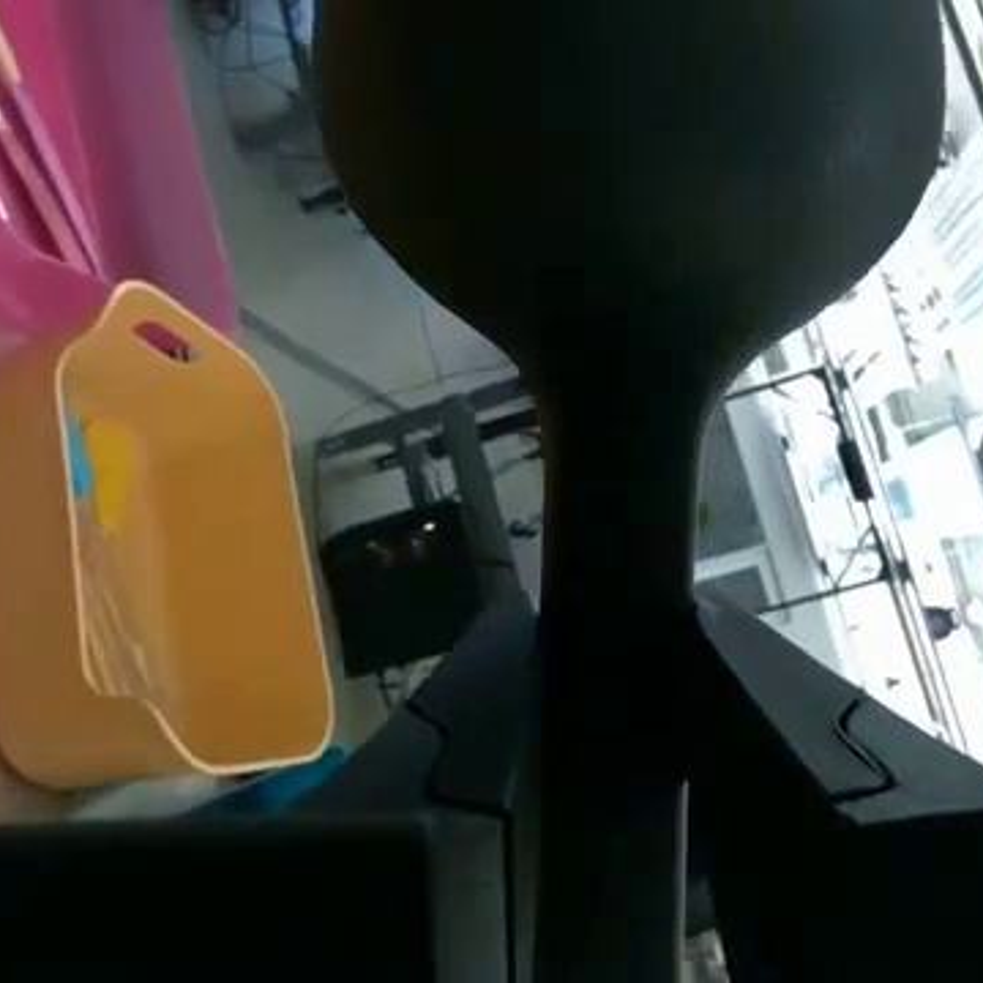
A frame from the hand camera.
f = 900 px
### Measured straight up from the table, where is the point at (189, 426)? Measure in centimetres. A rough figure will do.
3 cm

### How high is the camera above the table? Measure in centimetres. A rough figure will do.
26 cm

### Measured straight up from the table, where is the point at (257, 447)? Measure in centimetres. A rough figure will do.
6 cm

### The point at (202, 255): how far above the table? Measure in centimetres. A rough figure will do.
5 cm

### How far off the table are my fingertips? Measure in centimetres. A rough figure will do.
25 cm

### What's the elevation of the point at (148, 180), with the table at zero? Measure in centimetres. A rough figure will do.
3 cm

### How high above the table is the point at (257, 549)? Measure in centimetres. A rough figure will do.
5 cm

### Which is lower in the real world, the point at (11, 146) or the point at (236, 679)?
The point at (11, 146)

